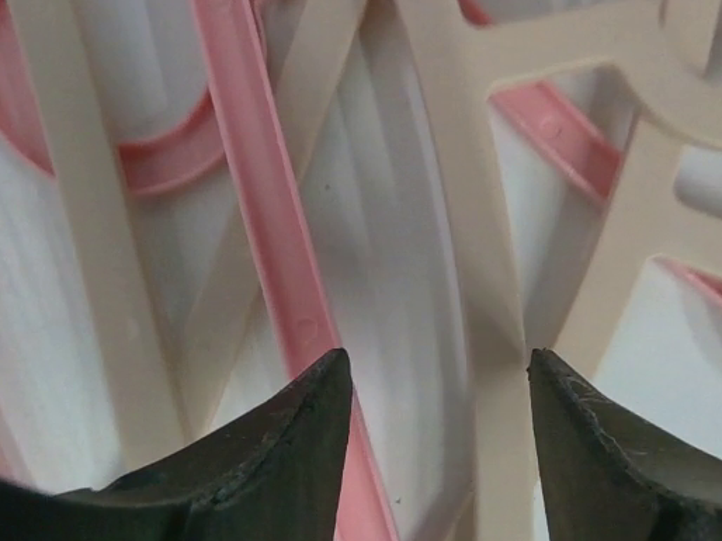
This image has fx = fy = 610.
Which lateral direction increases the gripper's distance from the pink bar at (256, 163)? right
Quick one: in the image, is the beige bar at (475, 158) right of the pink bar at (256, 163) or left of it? right
